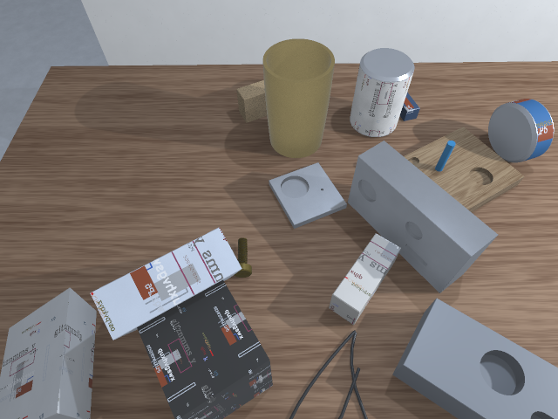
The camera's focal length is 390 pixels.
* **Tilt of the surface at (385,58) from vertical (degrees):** 90
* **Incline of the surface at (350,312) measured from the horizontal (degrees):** 89
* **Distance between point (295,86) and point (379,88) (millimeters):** 131
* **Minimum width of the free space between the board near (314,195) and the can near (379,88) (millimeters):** 94
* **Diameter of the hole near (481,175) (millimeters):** 31
